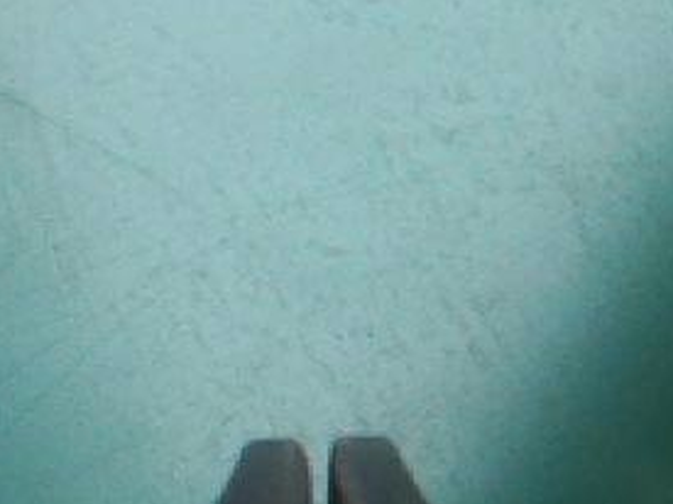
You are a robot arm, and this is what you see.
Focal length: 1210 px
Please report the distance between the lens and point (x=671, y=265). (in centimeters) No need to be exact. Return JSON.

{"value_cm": 38}

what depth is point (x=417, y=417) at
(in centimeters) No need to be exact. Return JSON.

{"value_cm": 36}

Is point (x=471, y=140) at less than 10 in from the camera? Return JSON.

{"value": false}

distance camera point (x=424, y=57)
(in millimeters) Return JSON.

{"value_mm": 397}

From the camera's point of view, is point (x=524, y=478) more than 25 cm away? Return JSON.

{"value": true}

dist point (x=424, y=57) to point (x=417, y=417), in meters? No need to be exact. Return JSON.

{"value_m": 0.12}

